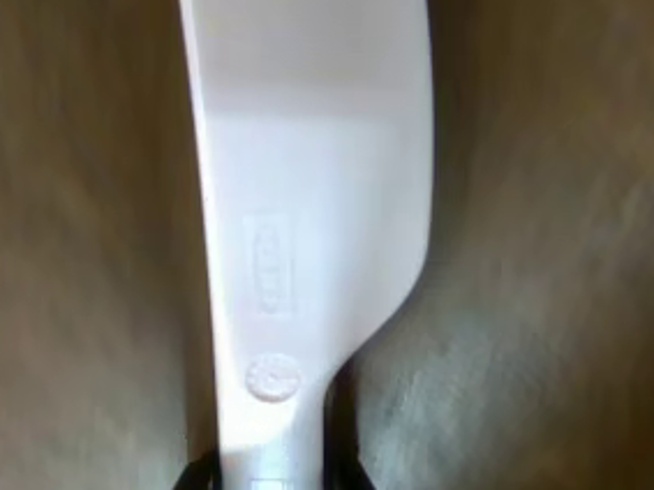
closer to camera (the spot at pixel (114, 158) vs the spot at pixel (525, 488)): the spot at pixel (114, 158)
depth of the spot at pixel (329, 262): 3.1 inches
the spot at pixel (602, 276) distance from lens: 3.2 inches
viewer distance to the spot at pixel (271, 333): 3.3 inches
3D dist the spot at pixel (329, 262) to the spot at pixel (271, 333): 0.4 inches
